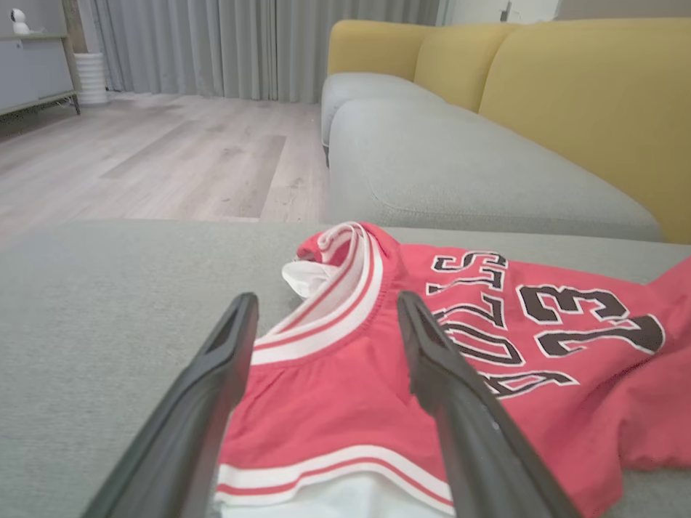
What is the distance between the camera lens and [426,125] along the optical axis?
0.984 meters

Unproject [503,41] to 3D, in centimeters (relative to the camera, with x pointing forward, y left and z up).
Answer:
(143.6, -62.2, 85.9)

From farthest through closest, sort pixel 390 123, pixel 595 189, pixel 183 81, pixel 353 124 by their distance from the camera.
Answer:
pixel 183 81 > pixel 353 124 > pixel 390 123 > pixel 595 189

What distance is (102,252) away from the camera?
1.082 feet

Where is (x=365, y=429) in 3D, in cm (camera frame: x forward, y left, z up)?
(17.5, -1.0, -8.6)

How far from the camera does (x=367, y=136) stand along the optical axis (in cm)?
93.3

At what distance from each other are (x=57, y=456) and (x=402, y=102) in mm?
1401

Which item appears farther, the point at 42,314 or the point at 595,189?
the point at 595,189

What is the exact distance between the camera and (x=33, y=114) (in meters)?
2.363

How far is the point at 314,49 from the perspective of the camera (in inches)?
129.30

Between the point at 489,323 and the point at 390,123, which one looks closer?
the point at 489,323

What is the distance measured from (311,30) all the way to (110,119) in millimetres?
1907

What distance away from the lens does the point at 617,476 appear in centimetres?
16.1

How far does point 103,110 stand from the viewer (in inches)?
102.01

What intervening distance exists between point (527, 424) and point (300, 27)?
12.246 ft

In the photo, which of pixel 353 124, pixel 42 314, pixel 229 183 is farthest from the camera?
pixel 229 183

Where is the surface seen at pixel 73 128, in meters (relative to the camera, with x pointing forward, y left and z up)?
(2.101, 1.698, 0.821)

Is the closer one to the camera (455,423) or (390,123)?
(455,423)

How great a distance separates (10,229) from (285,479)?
4.555 ft

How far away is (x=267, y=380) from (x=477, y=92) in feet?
5.638

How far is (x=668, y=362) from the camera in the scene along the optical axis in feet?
0.746

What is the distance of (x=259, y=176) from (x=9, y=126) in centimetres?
182.8

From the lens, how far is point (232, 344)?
8.1 centimetres
